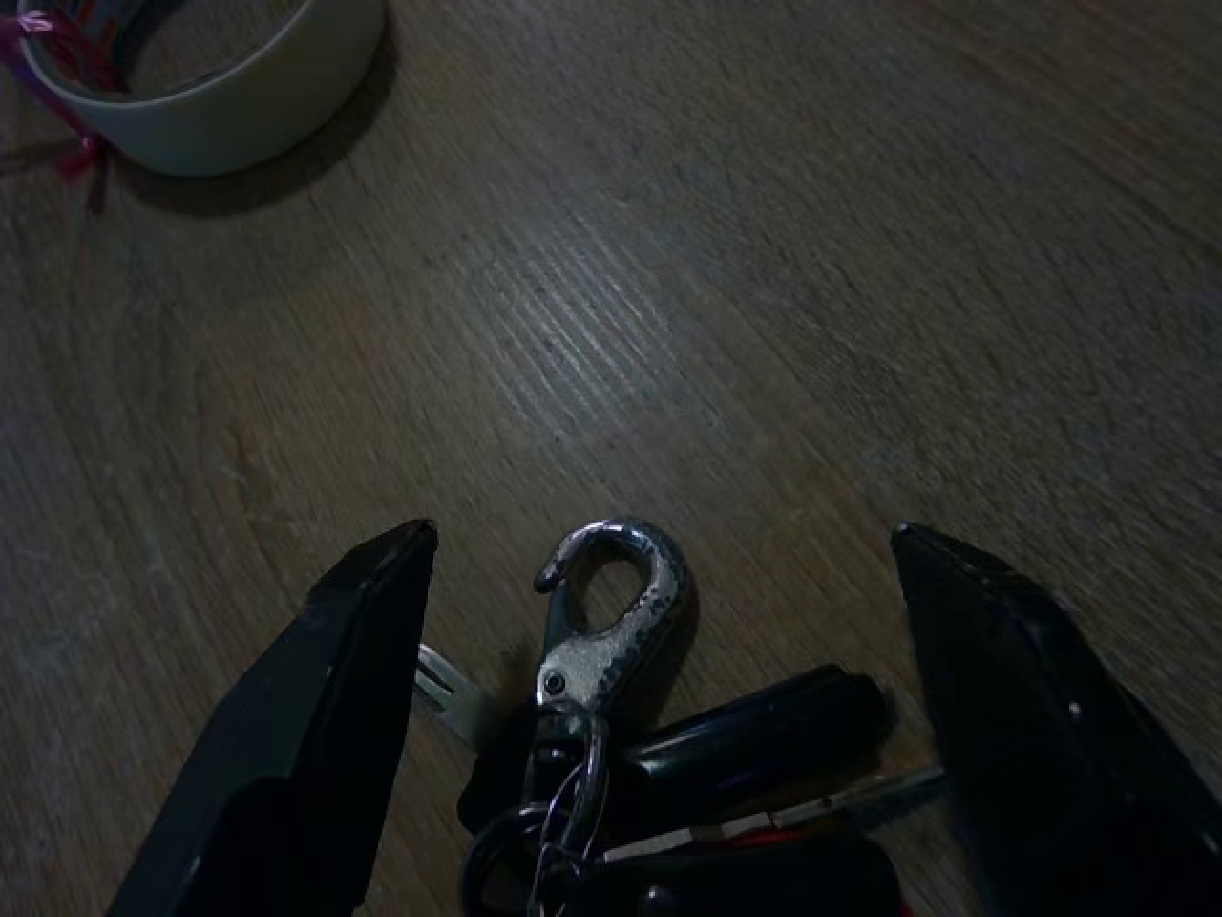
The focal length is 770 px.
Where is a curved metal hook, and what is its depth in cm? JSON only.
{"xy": [587, 669], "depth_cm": 12.7}
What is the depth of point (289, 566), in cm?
15.6
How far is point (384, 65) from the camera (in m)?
0.195
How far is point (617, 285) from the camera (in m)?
0.163
